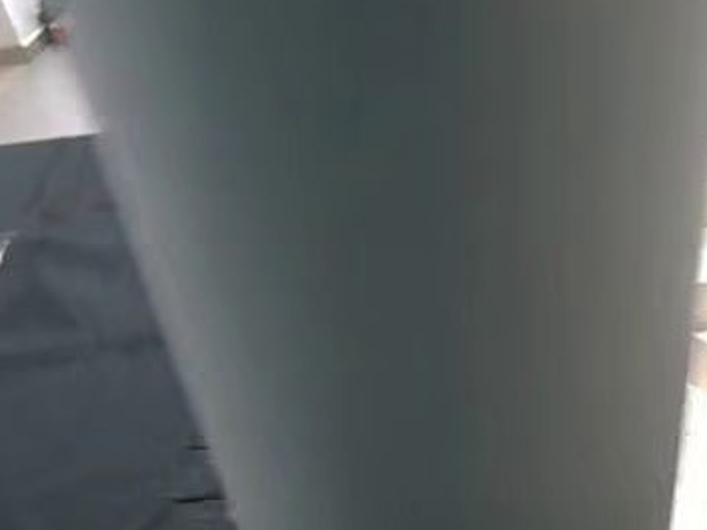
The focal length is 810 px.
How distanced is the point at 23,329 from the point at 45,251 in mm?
129

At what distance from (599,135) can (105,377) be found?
58.3cm

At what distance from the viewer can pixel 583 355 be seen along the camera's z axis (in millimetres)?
49

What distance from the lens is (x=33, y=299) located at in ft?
2.281

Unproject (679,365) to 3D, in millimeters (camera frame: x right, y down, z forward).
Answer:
(22, 7, 53)

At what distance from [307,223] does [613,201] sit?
0.017 m

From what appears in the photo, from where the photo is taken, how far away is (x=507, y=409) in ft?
0.163

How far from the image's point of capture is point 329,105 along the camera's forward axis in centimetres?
4.2

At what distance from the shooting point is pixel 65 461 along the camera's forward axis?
0.515m

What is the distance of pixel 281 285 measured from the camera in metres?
0.048

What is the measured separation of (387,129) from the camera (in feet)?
0.139

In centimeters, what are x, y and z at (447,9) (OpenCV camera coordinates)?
(0.5, -1.2, 4.0)

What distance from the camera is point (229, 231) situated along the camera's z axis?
0.048 meters

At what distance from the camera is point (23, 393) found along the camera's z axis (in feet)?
1.915

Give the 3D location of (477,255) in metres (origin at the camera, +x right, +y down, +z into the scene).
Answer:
(0.007, -0.001, 0.045)

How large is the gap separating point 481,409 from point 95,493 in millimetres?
480
